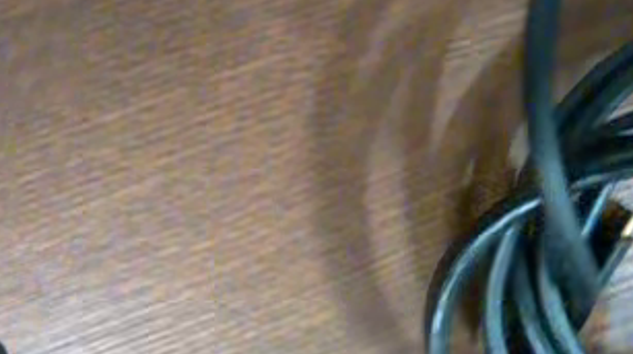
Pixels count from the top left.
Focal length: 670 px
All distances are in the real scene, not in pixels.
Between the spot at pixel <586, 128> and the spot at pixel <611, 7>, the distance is 34 mm.
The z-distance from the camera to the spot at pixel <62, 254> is 172 mm.
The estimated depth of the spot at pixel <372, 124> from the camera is 163 mm.
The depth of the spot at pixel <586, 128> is 144 mm.
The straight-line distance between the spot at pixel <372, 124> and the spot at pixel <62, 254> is 84 mm.
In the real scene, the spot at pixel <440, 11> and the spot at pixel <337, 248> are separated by 64 mm, point to point.
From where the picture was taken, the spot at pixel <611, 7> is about 155 mm away.
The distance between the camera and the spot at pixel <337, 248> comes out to 172 mm.
